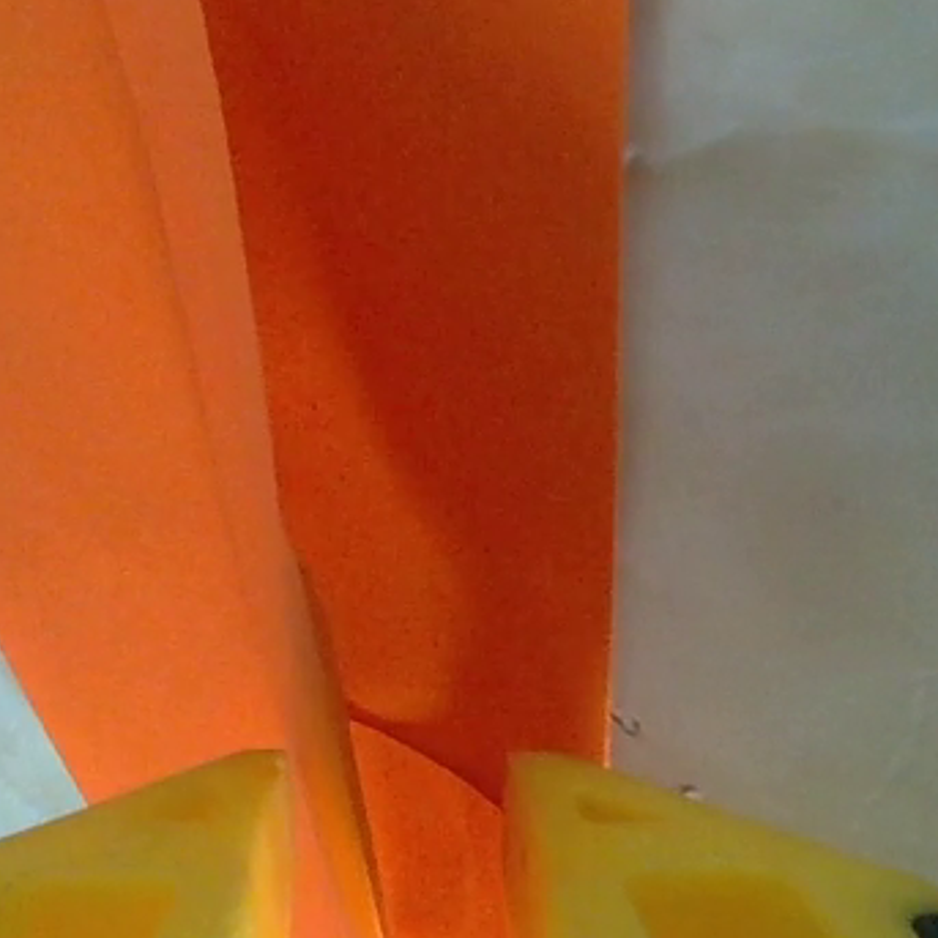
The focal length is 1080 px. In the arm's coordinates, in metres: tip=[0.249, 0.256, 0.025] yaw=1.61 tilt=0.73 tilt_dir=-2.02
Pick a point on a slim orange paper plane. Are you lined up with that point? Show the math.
Slim orange paper plane: at (299, 45)
Spot straight below the gripper: (491, 748)
Error right in the picture ≈ -0.022 m
Error up in the picture ≈ 0.069 m
Picture right, in the arm's axes = (cos(yaw), sin(yaw)) = (cos(1.61), sin(1.61)) = (-0.039, 0.999)
Picture up, in the arm's axes = (-sin(yaw), cos(yaw)) = (-0.999, -0.039)
Move = error right × picture right + error up × picture up = -0.022 × (-0.039, 0.999) + 0.069 × (-0.999, -0.039) = (-0.068, -0.025) m
New position = tip + move = (0.249, 0.256) + (-0.068, -0.025) = (0.181, 0.231) m
Length of the move = √((-0.068)² + (-0.025)²) = 0.072 m
Lined up (within 0.02 m)? 0.072 ≥ 0.02, so no
